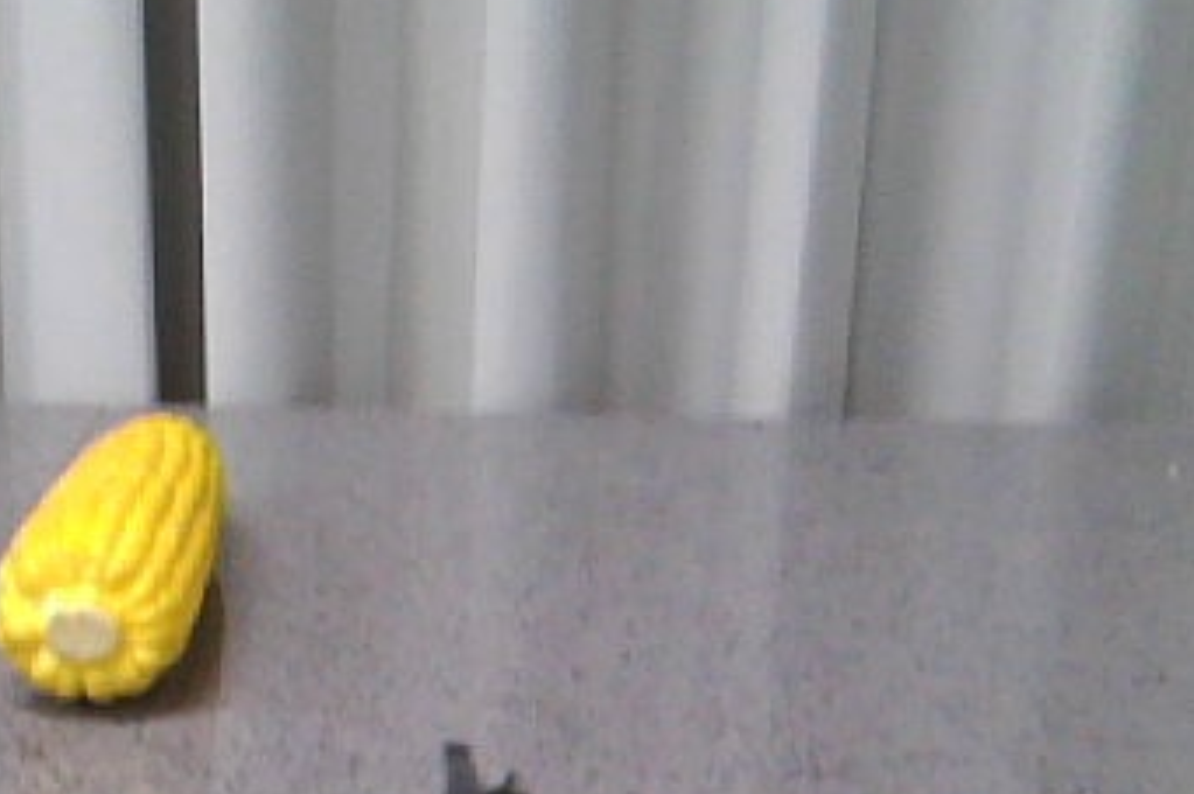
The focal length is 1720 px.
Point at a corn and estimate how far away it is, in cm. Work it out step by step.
Location: (110, 557)
Edges: (26, 518), (208, 591)
Size in pixels = √((208 − 26)² + (591 − 518)²) = 196 px
Actual size ≈ 5.2 cm
Distance from the camera = focal length × actual size ÷ size in pixels = 1720 × 5.2 ÷ 196 = 45.6 cm
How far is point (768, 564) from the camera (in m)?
0.548
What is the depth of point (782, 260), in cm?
69.7
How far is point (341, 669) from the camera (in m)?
0.461
